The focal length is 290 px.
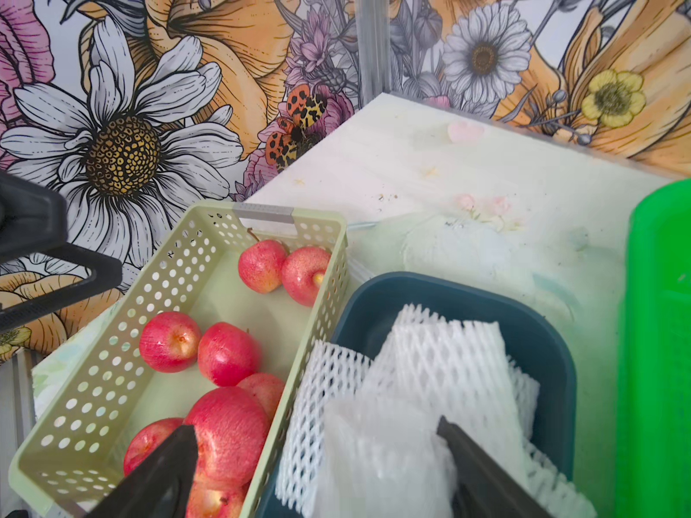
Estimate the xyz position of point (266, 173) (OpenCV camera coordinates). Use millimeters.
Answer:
(-147, -145, 524)

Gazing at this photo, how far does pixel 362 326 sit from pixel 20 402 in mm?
449

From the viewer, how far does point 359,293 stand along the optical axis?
269 millimetres

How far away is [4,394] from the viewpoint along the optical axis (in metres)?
0.336

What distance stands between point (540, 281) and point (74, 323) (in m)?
0.628

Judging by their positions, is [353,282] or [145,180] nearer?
[353,282]

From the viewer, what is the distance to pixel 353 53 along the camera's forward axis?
544 mm

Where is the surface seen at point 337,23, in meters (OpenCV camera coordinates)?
(-0.016, -0.360, 0.493)

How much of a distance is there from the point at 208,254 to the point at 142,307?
4.19 inches

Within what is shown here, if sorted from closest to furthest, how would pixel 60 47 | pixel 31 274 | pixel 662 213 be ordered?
pixel 662 213
pixel 60 47
pixel 31 274

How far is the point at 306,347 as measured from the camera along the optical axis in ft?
0.755

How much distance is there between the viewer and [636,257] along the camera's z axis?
20.6cm

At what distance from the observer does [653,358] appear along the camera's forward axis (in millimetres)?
176

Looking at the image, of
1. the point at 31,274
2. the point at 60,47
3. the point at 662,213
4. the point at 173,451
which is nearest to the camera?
the point at 173,451

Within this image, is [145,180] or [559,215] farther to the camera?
[145,180]

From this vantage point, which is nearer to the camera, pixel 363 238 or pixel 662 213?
pixel 662 213

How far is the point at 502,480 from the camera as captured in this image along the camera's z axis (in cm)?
6.9

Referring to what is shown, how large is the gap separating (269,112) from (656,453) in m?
0.527

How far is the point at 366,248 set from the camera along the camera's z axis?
372 mm

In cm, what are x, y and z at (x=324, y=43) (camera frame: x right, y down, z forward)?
(-3.8, -33.1, 49.3)

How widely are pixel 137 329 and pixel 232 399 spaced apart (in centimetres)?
17.8

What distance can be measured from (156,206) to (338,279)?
311 millimetres

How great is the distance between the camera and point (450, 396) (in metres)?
0.141
